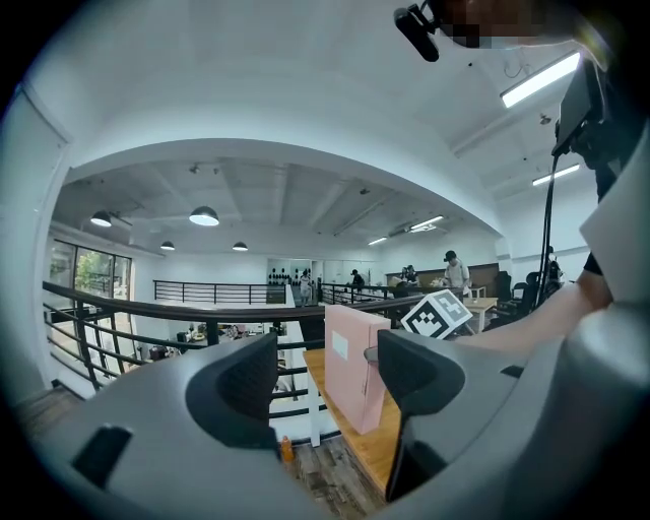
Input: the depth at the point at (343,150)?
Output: It's roughly 1120 millimeters from the lens.
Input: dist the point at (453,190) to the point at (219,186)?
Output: Looks like 4802 millimeters.
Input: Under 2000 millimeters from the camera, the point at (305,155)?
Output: yes
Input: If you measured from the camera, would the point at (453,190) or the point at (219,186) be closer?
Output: The point at (453,190), by the look of it.
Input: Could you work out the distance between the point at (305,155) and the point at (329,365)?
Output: The distance is about 1348 millimeters.
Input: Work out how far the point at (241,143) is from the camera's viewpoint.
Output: 881 millimeters.
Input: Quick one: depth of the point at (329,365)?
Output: 447 millimeters, roughly.
